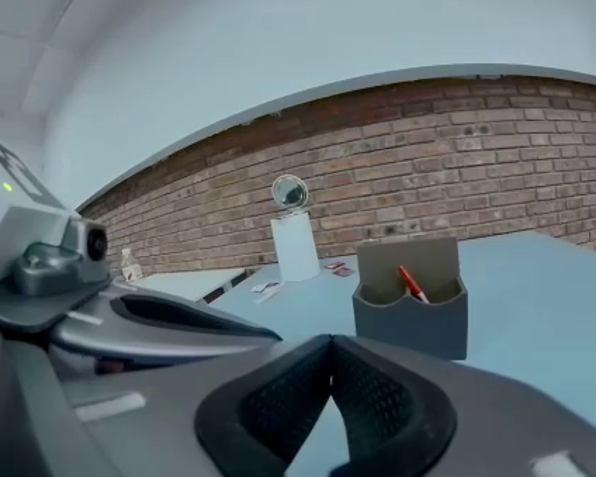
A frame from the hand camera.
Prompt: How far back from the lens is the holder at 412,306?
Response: The z-distance from the camera to the holder at 412,306 is 244 mm.

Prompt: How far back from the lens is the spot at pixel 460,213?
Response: The z-distance from the camera to the spot at pixel 460,213 is 667 mm.

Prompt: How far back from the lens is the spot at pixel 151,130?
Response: The z-distance from the camera to the spot at pixel 151,130 is 959 mm.

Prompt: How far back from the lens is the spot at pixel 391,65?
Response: The z-distance from the camera to the spot at pixel 391,65 is 550 mm.

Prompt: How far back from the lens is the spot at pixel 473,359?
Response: The z-distance from the camera to the spot at pixel 473,359 is 204 mm.

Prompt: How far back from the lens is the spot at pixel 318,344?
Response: The z-distance from the camera to the spot at pixel 318,344 is 95 mm.

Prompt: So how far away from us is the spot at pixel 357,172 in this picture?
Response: Along the camera's viewing axis, the spot at pixel 357,172 is 783 mm out.

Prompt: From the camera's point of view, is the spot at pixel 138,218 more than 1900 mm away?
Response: no

